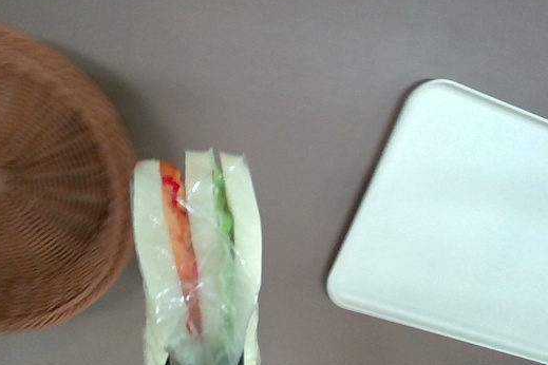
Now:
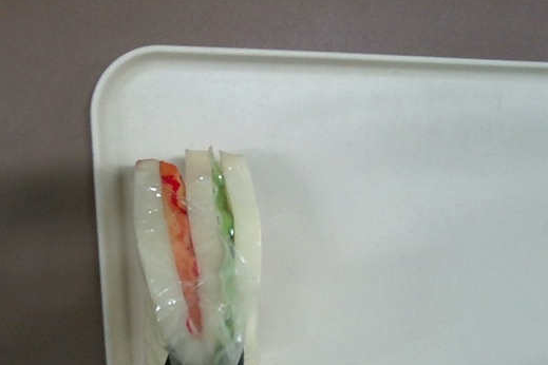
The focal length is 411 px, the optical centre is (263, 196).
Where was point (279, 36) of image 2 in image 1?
[504, 92]
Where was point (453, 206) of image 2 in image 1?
[547, 210]
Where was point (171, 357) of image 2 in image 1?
on the gripper
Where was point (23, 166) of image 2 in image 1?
[359, 113]
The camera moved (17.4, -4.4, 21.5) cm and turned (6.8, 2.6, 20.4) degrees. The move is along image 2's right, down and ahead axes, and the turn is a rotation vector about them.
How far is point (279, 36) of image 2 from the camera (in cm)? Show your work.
Match in image 1: (504, 92)
Lens distortion: small
Corrected for the turn = (504, 92) rotated by (-6.8, -2.6, -20.4) degrees = (433, 74)
Shift in x = 433 - 279 = 154 px
Pixels from centre = 433 - 263 = 170 px
Depth = (focal length * move right - pixels from centre * move ahead) / shift = (411 * 17.4 - 170 * 21.5) / 154 = (7151.4 - 3655) / 154 = 3496.4 / 154 = 22.7 cm
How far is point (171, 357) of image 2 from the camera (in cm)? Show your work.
Match in image 1: it moves with the camera, so can't triangulate
Estimated depth ≈ 13.4 cm
